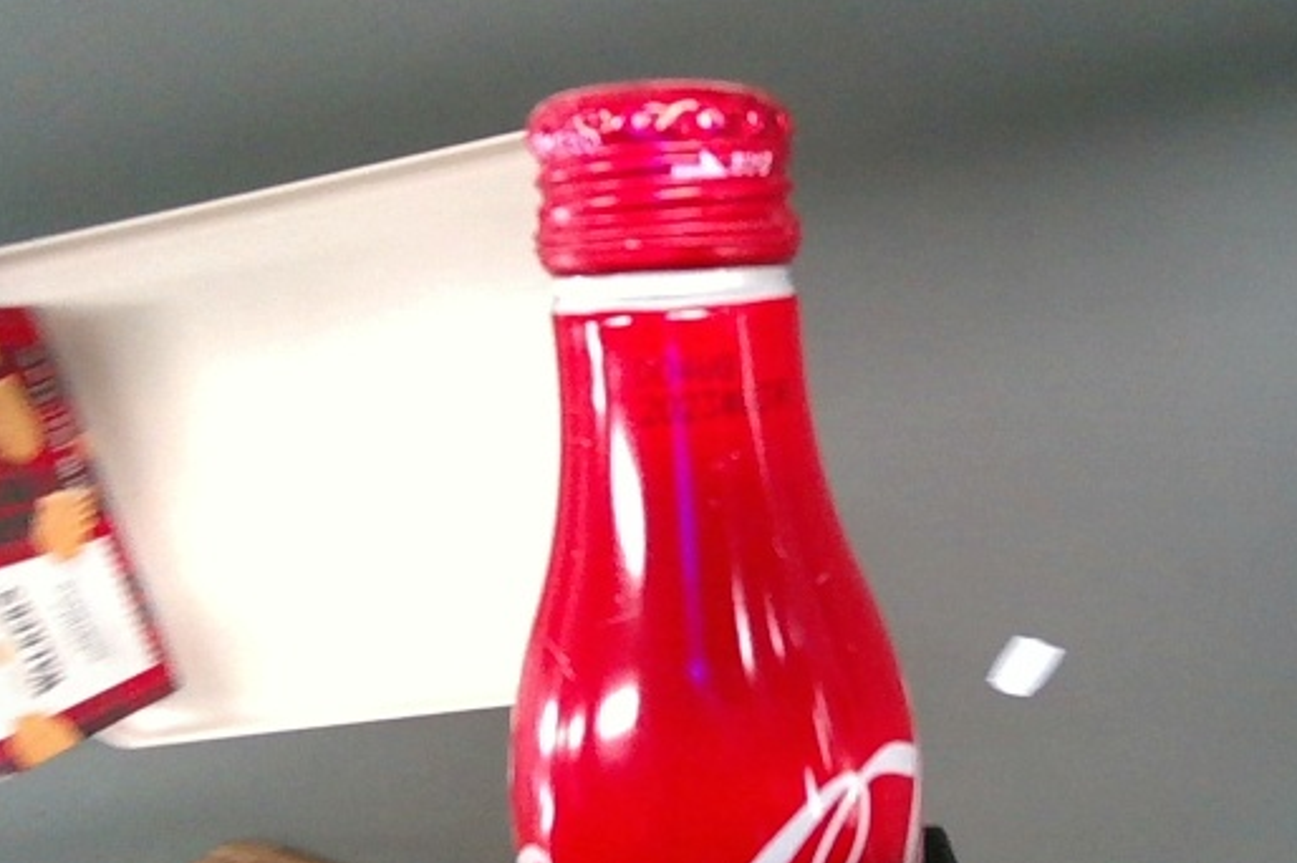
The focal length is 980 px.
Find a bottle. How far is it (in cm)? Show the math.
Pixel: (717, 813)
Opposite edges: (538, 611), (876, 611)
Size in pixels = 876 - 538 = 338 px
Real size ~ 3.6 cm
Distance from the camera = focal length * real size / size in pixels = 980 * 3.6 / 338 = 10.4 cm
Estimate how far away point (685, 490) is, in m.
0.10
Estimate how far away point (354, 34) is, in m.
0.43
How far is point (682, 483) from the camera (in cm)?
9.5
